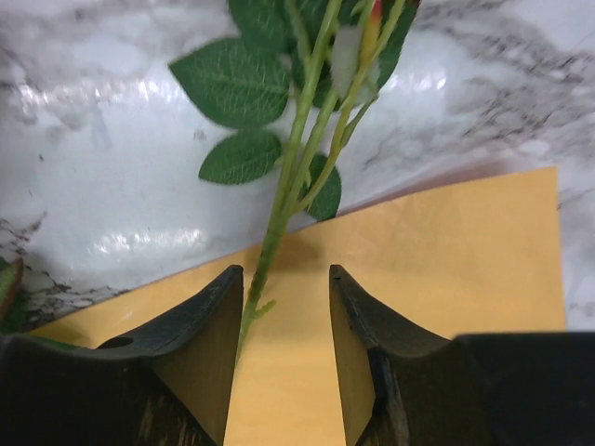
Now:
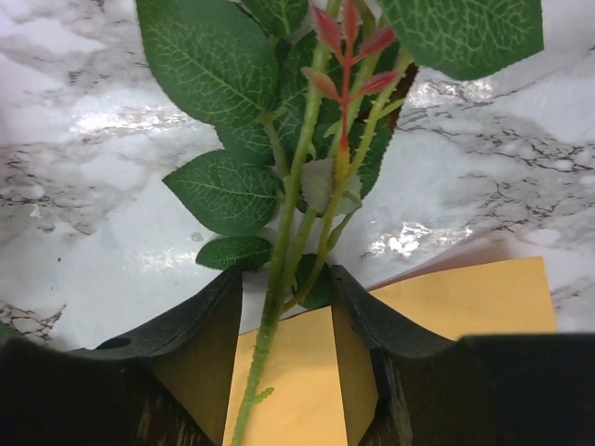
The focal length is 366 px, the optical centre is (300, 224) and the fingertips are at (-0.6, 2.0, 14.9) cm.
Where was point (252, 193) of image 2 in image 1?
[264, 84]
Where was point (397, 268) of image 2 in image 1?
[400, 176]
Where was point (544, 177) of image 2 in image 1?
[540, 86]
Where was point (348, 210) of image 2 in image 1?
[365, 100]
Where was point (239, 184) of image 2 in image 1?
[251, 74]
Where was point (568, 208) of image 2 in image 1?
[558, 119]
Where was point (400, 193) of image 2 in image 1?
[408, 96]
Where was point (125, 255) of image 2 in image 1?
[117, 156]
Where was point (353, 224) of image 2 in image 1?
[363, 124]
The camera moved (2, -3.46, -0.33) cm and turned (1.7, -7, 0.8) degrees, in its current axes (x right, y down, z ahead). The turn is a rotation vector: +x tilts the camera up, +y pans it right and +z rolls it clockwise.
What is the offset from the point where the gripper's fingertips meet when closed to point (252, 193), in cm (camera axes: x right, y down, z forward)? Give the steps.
Same point in image 1: (264, 84)
Lens distortion: small
Without the rotation = (264, 84) rotated by (-1.7, 7, -0.8) degrees = (307, 97)
Parallax in y = 97 - 193 = -96 px
Pixels from centre = 97 - 224 = -127 px
Depth = (focal length × move down - pixels from centre × move ahead) / parallax = (366 × (-3.46) - (-127) × (-0.33)) / (-96) = (-1266.36 - 41.91) / (-96) = -1308.27 / (-96) = 13.6 cm
Right of the camera = (x - centre x) × depth / focal length = (252 - 300) × 13.6 / 366 = -1.8 cm
Down from the camera = (y - centre y) × depth / focal length = (193 - 224) × 13.6 / 366 = -1.2 cm
Offset = (right, down, depth) - fingertips = (-1.8, -1.2, 13.6) - (-0.6, 2.0, 14.9) = (-1.2, -3.2, -1.3) cm
Between the fingers? no
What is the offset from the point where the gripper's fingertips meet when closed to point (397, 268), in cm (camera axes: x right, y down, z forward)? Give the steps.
Same point in image 1: (400, 176)
Lens distortion: small
Without the rotation = (400, 176) rotated by (-1.7, 7, -0.8) degrees = (449, 183)
Parallax in y = 183 - 268 = -85 px
Pixels from centre = 183 - 224 = -41 px
Depth = (focal length × move down - pixels from centre × move ahead) / parallax = (366 × (-3.46) - (-41) × (-0.33)) / (-85) = (-1266.36 - 13.53) / (-85) = -1279.89 / (-85) = 15.1 cm
Right of the camera = (x - centre x) × depth / focal length = (397 - 300) × 15.1 / 366 = 4.0 cm
Down from the camera = (y - centre y) × depth / focal length = (268 - 224) × 15.1 / 366 = 1.8 cm
Offset = (right, down, depth) - fingertips = (4.0, 1.8, 15.1) - (-0.6, 2.0, 14.9) = (4.6, -0.2, 0.2) cm
Between the fingers? maybe
